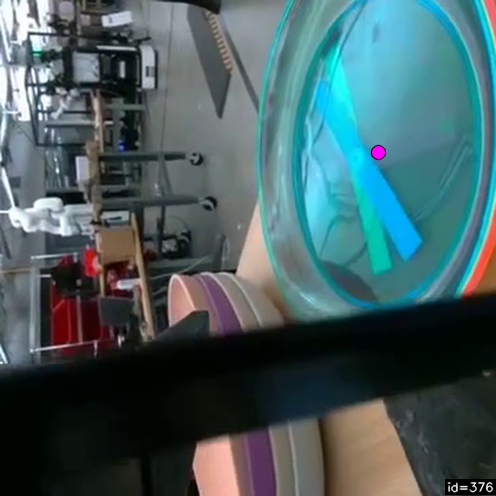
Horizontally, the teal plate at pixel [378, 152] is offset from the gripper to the right.
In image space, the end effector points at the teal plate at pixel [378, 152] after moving up.
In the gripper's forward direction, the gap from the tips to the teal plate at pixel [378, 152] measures eight centimetres.
